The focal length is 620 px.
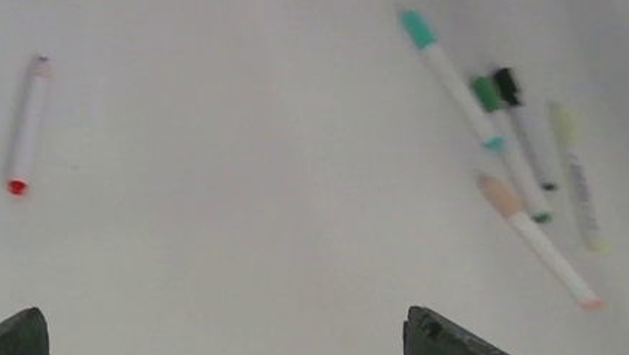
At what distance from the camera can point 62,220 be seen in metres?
0.32

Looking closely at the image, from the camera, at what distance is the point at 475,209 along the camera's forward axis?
0.47 metres

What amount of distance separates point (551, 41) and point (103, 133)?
1.341 ft

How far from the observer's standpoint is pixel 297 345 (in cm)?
35.9

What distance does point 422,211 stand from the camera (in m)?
0.44

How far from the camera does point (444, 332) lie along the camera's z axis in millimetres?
124

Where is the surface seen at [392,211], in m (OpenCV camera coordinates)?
(0.051, 0.024, 0.430)

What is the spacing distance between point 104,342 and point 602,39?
0.53 m

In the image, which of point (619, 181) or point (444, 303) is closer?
point (444, 303)

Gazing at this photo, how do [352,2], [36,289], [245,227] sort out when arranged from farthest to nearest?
[352,2]
[245,227]
[36,289]

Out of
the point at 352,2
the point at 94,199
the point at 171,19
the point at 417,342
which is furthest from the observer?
the point at 352,2

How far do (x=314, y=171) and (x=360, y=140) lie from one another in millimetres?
47

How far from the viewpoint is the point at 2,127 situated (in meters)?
0.33

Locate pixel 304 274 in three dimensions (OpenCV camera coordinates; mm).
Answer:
(-7, 60, 380)

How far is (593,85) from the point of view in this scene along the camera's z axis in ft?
1.93

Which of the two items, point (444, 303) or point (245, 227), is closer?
point (245, 227)

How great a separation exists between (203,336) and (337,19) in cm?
25.8

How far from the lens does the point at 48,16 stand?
36.6 centimetres

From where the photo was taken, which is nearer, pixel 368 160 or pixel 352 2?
pixel 368 160

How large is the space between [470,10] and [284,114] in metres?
0.22

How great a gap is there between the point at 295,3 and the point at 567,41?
0.888 ft

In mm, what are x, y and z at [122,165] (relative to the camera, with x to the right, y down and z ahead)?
(-111, -7, 351)

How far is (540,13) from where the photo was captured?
1.939ft
